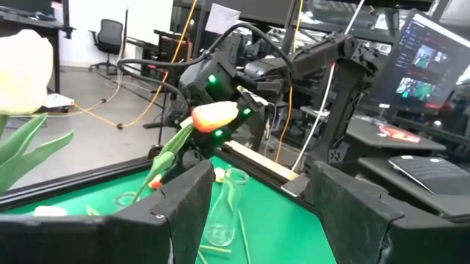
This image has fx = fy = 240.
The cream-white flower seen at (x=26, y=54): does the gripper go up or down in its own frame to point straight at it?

up

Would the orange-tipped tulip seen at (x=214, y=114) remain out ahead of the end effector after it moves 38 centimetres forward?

nope

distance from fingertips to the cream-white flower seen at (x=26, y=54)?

16.0 centimetres

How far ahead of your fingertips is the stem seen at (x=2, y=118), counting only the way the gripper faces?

4.5 centimetres

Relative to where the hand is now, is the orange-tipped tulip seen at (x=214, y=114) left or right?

left

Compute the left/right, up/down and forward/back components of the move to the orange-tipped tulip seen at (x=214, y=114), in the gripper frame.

4.1 centimetres to the left; 3.0 centimetres down; 21.6 centimetres forward

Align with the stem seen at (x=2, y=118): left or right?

left

